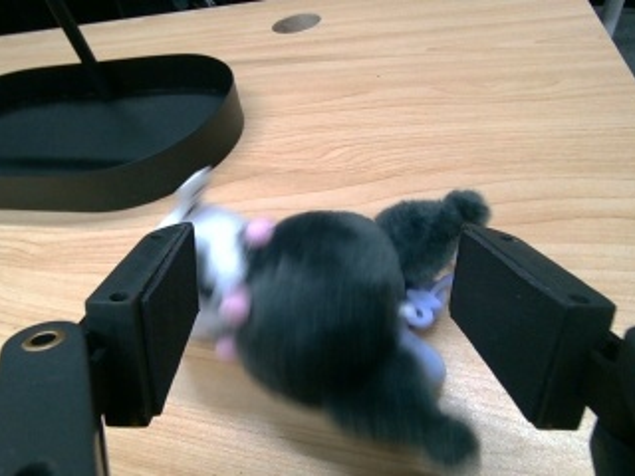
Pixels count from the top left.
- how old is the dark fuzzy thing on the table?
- Can't tell its age from a photo.
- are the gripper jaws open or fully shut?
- open
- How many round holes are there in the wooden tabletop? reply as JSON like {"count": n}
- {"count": 1}
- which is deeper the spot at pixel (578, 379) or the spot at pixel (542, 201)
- It's the spot at pixel (542, 201).
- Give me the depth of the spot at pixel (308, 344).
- About 11.5 centimeters.
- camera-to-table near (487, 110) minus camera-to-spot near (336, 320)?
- Around 16.1 centimeters deeper.
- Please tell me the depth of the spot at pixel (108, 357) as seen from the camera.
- I'd say 6.9 centimeters.
